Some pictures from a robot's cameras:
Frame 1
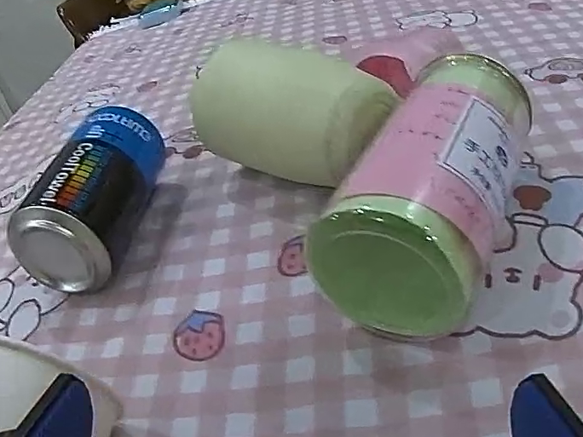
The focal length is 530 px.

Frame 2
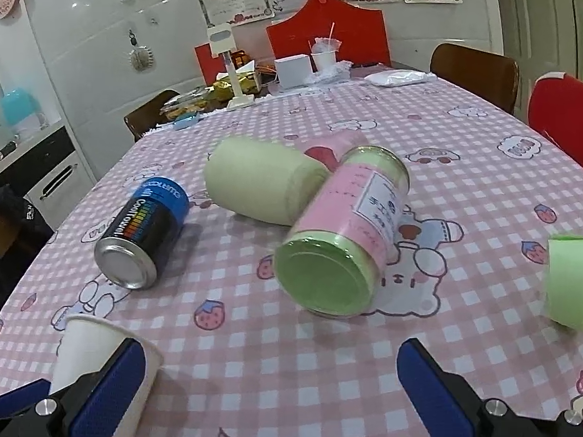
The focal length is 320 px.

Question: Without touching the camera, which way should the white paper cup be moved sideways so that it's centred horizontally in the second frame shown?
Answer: right

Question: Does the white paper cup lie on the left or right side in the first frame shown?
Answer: left

